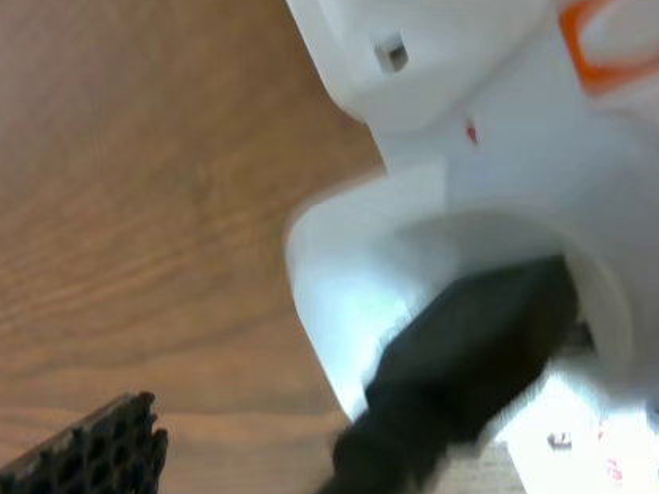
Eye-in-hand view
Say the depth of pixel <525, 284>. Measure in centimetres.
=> About 5.8 centimetres.
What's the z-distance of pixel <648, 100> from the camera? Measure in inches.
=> About 3.1 inches.
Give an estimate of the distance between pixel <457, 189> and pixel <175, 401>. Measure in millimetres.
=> About 194 millimetres.
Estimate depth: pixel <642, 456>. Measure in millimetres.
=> About 102 millimetres.
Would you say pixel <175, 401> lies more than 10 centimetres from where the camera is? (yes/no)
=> Yes.
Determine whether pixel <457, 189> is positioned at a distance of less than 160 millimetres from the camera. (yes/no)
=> Yes.
